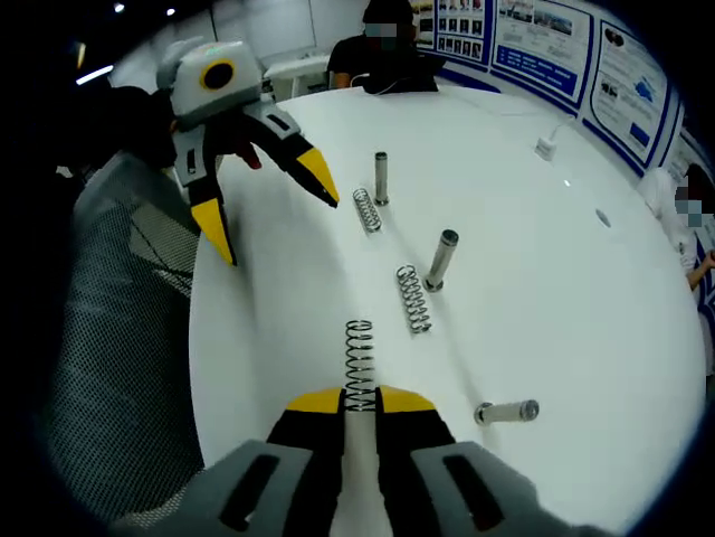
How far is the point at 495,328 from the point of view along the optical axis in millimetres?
160

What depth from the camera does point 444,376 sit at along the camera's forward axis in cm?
14.6

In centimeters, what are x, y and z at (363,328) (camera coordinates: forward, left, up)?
(16.8, -0.1, -3.8)

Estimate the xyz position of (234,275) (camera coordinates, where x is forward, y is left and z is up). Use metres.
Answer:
(0.200, 0.121, 0.001)

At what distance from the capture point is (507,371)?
0.464 ft

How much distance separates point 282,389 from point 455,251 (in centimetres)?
18.3

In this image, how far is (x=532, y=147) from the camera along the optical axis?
336 millimetres

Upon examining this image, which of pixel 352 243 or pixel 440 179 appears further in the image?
pixel 440 179

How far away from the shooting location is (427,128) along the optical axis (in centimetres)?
35.0

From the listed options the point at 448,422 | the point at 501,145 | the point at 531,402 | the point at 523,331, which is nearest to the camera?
the point at 531,402

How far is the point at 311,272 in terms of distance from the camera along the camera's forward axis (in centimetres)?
19.7

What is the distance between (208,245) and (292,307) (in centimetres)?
14.0

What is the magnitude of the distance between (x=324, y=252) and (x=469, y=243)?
0.446 feet

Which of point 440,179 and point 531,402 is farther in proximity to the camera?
point 440,179

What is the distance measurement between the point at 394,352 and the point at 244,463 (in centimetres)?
12.7

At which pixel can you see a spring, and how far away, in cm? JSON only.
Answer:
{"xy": [359, 356], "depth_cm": 15.8}

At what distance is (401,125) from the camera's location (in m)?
0.355

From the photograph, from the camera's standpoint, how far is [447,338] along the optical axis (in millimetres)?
160
